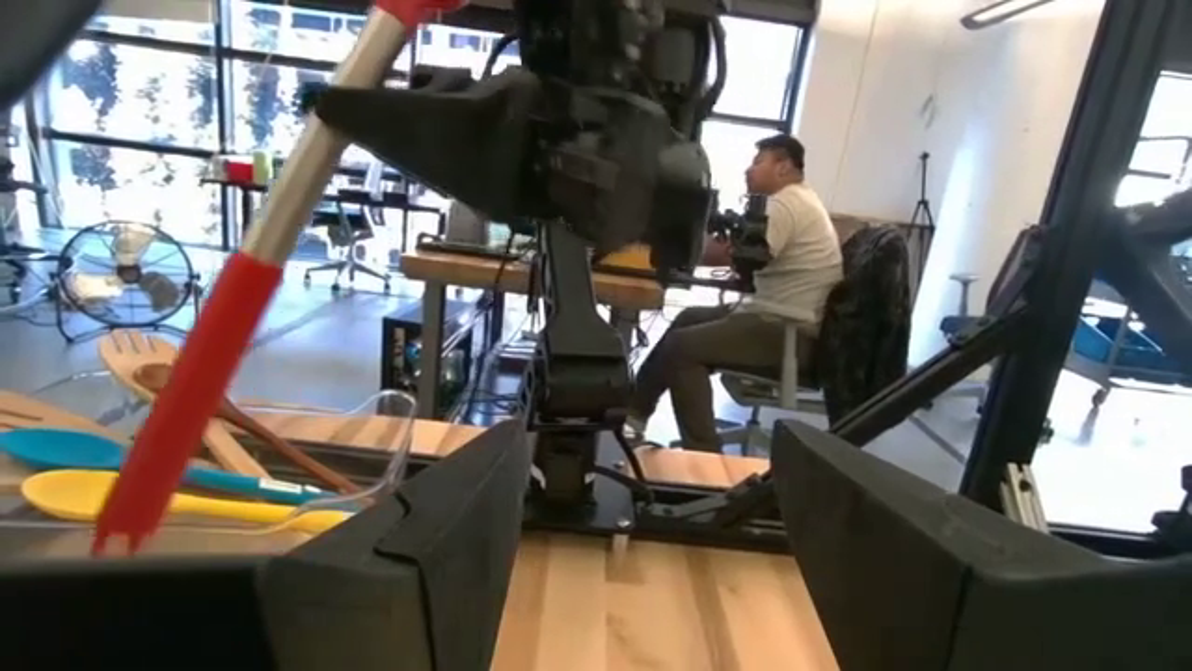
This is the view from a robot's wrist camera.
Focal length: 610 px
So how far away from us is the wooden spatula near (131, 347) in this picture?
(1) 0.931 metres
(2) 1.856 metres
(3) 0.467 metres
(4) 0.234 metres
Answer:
(3) 0.467 metres
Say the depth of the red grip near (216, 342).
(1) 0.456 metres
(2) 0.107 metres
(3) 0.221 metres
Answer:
(3) 0.221 metres
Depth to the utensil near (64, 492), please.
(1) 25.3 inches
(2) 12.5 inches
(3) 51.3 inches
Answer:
(2) 12.5 inches
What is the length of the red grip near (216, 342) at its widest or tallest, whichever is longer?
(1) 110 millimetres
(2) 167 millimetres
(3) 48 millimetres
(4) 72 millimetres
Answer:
(1) 110 millimetres
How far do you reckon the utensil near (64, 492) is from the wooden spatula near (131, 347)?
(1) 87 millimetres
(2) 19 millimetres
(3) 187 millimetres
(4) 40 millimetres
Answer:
(3) 187 millimetres
